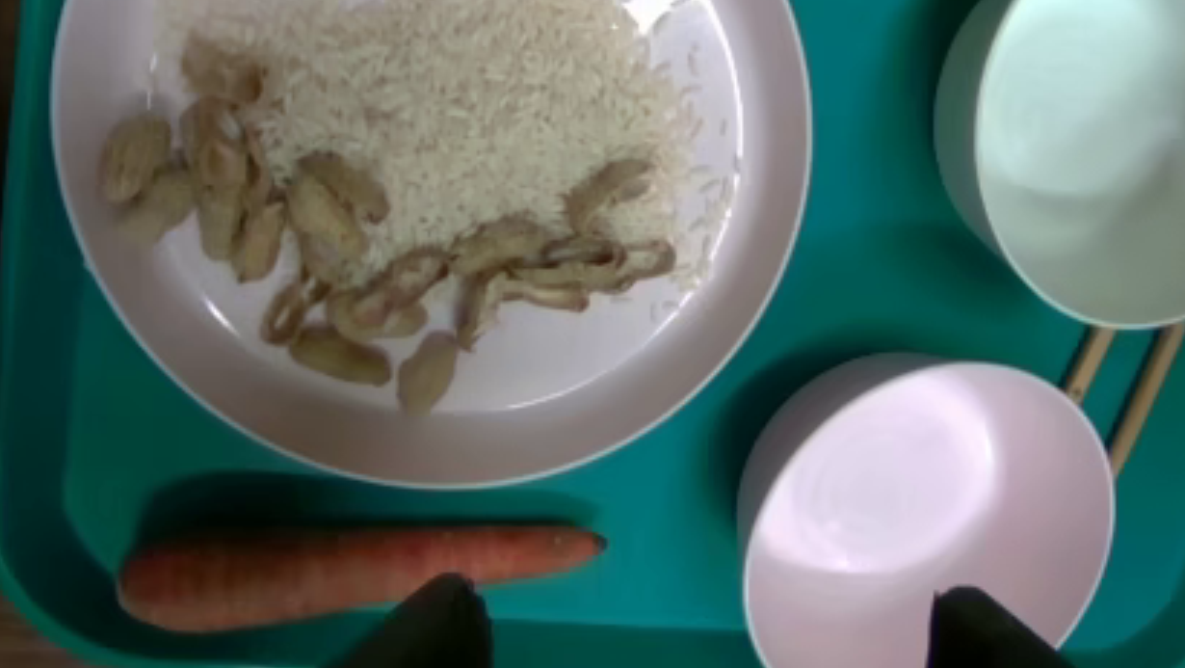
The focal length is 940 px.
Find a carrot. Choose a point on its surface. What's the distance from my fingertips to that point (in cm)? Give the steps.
Where the fingertips would meet: pixel (701, 624), depth ≈ 9.5 cm
Carrot: pixel (209, 579), depth ≈ 24.6 cm
Ahead = object depth − fingertip depth = 24.6 − 9.5 = 15.1 cm
Right of the fingertips ≈ -13.1 cm
Down from the fingertips ≈ 4.2 cm
Straight-line distance = √(ahead² + right² + down²) = √(15.1² + (-13.1)² + 4.2²) = 20.4 cm
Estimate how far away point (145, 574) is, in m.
0.243
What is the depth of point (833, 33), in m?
0.278
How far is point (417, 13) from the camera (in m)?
0.237
